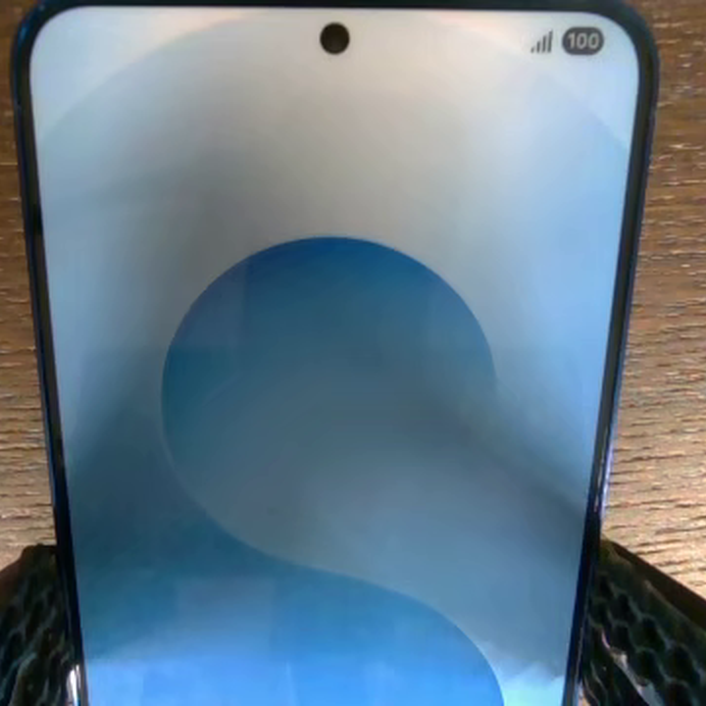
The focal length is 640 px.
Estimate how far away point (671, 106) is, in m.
0.084
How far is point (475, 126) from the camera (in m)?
0.077
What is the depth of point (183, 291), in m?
0.081
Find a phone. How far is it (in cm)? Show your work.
Pixel: (334, 179)
Edge pixels: (40, 353), (622, 353)
Span in pixels = 622 - 40 = 582 px
Real span ≈ 7.6 cm
Distance = focal length · real span / span in pixels = 640 · 7.6 / 582 = 8.4 cm
